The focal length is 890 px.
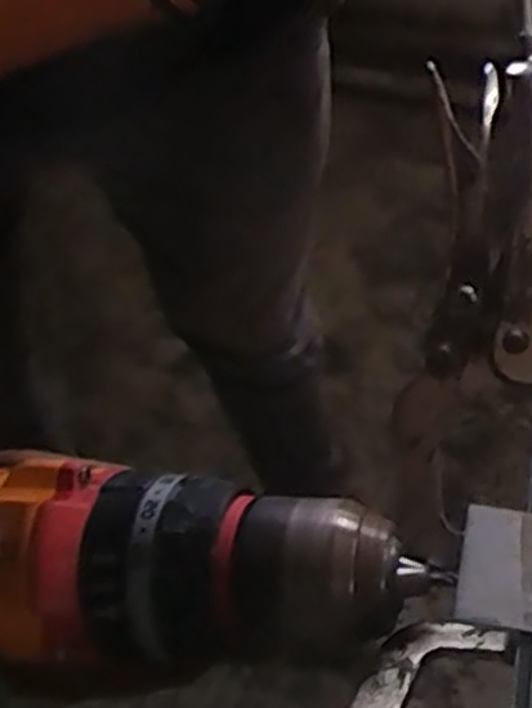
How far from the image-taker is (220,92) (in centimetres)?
64.8

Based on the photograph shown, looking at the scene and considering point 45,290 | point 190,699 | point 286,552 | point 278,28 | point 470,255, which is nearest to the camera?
point 286,552

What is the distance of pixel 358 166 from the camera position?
1.710 meters

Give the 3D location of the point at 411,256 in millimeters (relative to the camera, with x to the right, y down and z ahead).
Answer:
(252, -162, 1554)

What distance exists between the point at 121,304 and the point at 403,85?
732 mm

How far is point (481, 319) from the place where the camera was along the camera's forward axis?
0.254m

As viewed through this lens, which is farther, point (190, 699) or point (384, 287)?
point (384, 287)

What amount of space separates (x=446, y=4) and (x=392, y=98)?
0.187 metres

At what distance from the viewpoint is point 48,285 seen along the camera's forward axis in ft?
4.892

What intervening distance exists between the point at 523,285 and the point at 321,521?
8.9cm

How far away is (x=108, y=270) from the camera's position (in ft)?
5.152

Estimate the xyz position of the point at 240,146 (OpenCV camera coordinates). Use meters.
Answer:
(-0.016, -0.142, 0.660)

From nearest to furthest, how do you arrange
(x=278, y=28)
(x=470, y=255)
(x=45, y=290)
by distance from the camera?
(x=470, y=255) < (x=278, y=28) < (x=45, y=290)

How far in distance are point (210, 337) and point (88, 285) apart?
0.693 metres

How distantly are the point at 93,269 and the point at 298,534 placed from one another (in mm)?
1373

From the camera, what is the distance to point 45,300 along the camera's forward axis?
1.471 meters

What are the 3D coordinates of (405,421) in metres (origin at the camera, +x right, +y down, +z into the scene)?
(0.041, 0.020, 0.257)

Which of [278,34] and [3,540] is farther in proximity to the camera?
[278,34]

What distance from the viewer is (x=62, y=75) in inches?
25.28

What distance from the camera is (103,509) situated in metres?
0.238

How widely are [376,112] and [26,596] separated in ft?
5.596

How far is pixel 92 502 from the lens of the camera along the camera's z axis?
0.789 ft

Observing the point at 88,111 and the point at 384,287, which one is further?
the point at 384,287
